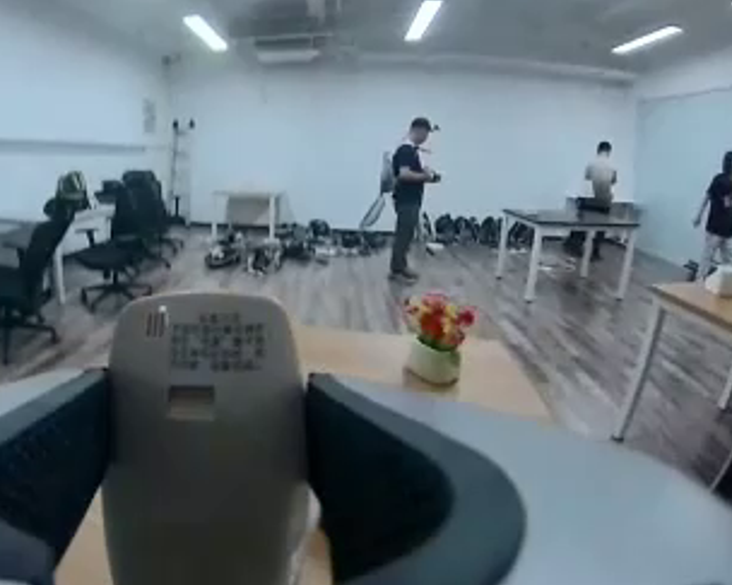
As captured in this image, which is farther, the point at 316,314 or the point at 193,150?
the point at 193,150

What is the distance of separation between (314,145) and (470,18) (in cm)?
312.3

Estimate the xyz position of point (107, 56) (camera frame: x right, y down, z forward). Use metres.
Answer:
(-3.196, -3.076, 3.217)

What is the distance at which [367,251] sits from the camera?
5153mm

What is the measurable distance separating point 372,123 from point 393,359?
207.51 inches

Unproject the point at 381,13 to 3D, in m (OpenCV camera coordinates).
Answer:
(0.537, -3.875, 4.453)

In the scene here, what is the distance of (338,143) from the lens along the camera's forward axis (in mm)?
5547

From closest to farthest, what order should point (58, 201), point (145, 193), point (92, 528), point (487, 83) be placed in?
point (92, 528)
point (58, 201)
point (145, 193)
point (487, 83)

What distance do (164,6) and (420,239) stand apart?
4.977 m

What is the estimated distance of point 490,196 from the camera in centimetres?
587.5

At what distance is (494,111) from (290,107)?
10.677 ft

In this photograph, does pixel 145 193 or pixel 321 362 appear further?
pixel 145 193

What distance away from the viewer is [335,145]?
556.0 cm

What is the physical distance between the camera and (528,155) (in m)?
5.709

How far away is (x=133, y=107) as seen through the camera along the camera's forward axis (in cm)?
413.3

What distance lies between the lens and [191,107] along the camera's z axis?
5206mm

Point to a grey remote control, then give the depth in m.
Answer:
[203, 470], 0.091 m

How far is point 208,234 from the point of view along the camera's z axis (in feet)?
17.542
